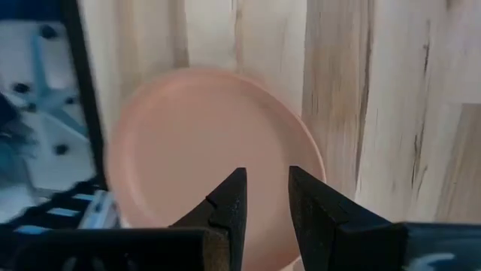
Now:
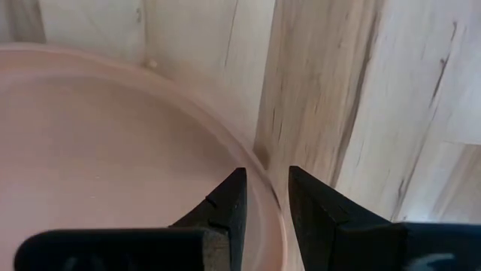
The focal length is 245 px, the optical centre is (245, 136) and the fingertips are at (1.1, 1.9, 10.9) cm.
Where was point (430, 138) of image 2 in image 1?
[431, 102]
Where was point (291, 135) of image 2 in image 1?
[325, 108]
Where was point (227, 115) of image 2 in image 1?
[283, 98]
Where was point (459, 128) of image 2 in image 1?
[454, 92]
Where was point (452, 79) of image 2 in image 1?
[437, 58]
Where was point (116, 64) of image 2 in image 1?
[223, 72]
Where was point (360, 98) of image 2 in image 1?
[369, 78]
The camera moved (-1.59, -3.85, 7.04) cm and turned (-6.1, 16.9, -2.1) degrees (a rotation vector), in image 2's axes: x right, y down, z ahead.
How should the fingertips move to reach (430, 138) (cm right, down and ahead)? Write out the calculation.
Same point in image 1: (431, 102)
Lens distortion: small
Without the rotation = (431, 102) rotated by (6.1, -16.9, 2.1) degrees = (339, 87)
Parallax in x = 339 - 430 = -91 px
Pixels from centre = 339 - 245 = 94 px
Depth = (focal length * move right - pixels from centre * move ahead) / parallax = (245 * (-1.59) - 94 * 7.04) / (-91) = (-389.55 - 661.76) / (-91) = -1051.31 / (-91) = 11.6 cm
Right of the camera = (x - centre x) * depth / focal length = (430 - 245) * 11.6 / 245 = 8.8 cm
Down from the camera = (y - centre y) * depth / focal length = (138 - 136) * 11.6 / 245 = 0.1 cm
From the fingertips = (right, down, depth) - fingertips = (8.8, 0.1, 11.6) - (1.1, 1.9, 10.9) = (7.7, -1.8, 0.7) cm
Between the fingers? no
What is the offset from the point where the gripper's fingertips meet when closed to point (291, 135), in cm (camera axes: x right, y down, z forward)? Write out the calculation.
Same point in image 1: (325, 108)
Lens distortion: small
Without the rotation = (325, 108) rotated by (6.1, -16.9, 2.1) degrees = (252, 85)
Parallax in y = 85 - 135 = -50 px
Pixels from centre = 85 - 136 = -51 px
Depth = (focal length * move down - pixels from centre * move ahead) / parallax = (245 * (-3.85) - (-51) * 7.04) / (-50) = (-943.25 - (-359.04)) / (-50) = -584.21 / (-50) = 11.7 cm
Right of the camera = (x - centre x) * depth / focal length = (291 - 245) * 11.7 / 245 = 2.2 cm
Down from the camera = (y - centre y) * depth / focal length = (135 - 136) * 11.7 / 245 = 0.0 cm
From the fingertips = (right, down, depth) - fingertips = (2.2, 0.0, 11.7) - (1.1, 1.9, 10.9) = (1.1, -1.9, 0.8) cm
Between the fingers? maybe
